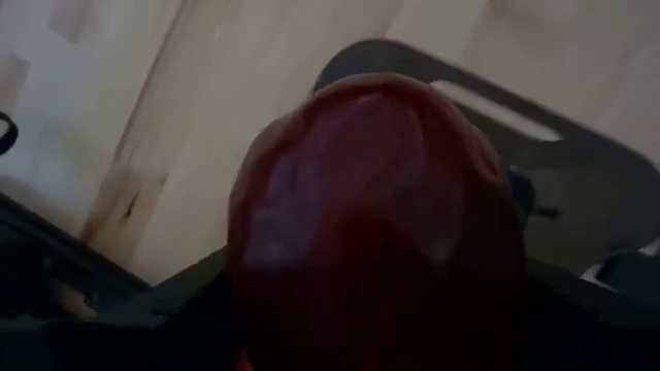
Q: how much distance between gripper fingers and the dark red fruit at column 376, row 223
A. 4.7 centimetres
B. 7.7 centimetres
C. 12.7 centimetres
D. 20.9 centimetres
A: A
